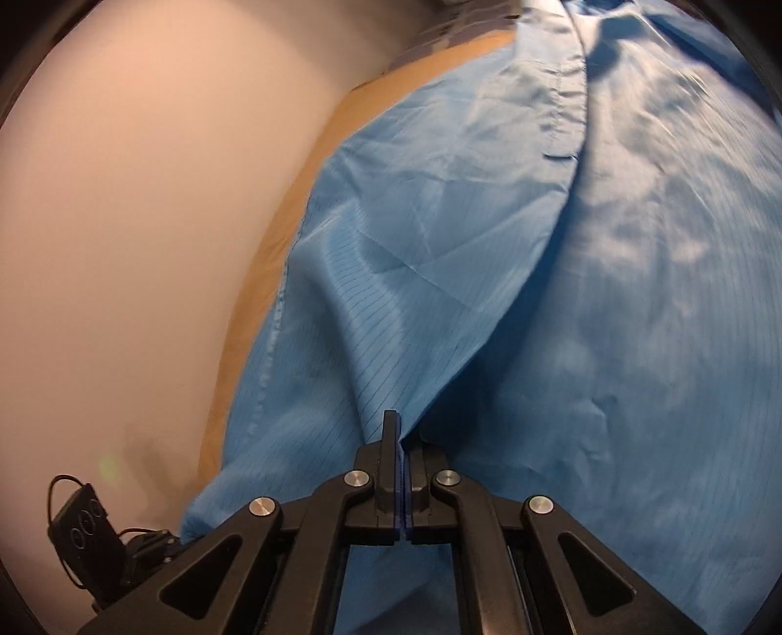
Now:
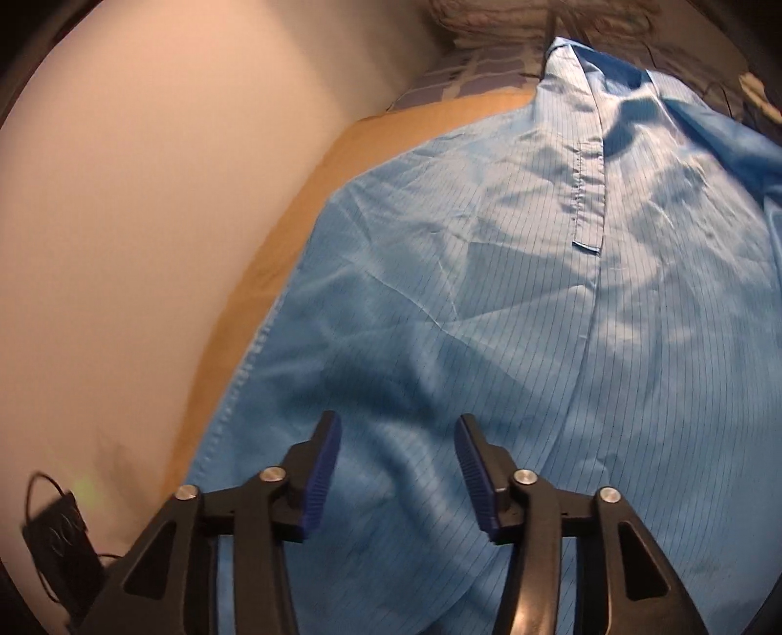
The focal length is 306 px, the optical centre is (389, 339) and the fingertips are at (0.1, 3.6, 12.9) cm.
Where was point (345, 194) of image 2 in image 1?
[336, 158]
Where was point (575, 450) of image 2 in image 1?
[565, 390]
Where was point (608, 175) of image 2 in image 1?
[595, 93]
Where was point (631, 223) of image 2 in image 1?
[622, 136]
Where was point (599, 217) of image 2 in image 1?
[578, 125]
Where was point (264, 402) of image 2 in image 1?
[284, 363]
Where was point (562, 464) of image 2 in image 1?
[550, 406]
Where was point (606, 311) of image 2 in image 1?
[597, 229]
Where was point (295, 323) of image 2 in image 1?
[300, 285]
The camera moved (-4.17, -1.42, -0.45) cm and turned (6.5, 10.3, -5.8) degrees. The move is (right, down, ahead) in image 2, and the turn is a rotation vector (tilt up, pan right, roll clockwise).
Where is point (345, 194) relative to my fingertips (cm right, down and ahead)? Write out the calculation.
In image 1: (336, 158)
Lens distortion: significant, but it mostly cancels in the depth
With the camera's turn undone = (336, 158) rotated by (-6.5, -10.3, 5.8) degrees = (299, 189)
Shift in x = 299 - 345 = -46 px
Pixels from centre = 299 - 389 = -90 px
Depth = (focal length × move right - pixels from centre × move ahead) / shift = (306 × (-4.17) - (-90) × (-0.45)) / (-46) = (-1276.02 - 40.5) / (-46) = -1316.52 / (-46) = 28.6 cm
Right of the camera ≈ -4.5 cm
Down from the camera ≈ -14.8 cm
Offset = (right, down, depth) - fingertips = (-4.5, -14.8, 28.6) - (0.1, 3.6, 12.9) = (-4.6, -18.4, 15.7) cm
Would the fingertips close on that exact spot? no
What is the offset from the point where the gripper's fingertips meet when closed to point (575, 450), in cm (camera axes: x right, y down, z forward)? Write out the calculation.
In image 1: (565, 390)
Lens distortion: too large to triangulate
Estimated depth ≈ 11.6 cm
Right of the camera ≈ 8.7 cm
Down from the camera ≈ 5.2 cm
Offset = (right, down, depth) - fingertips = (8.7, 5.2, 11.6) - (0.1, 3.6, 12.9) = (8.6, 1.6, -1.3) cm
Would the fingertips close on that exact spot? no
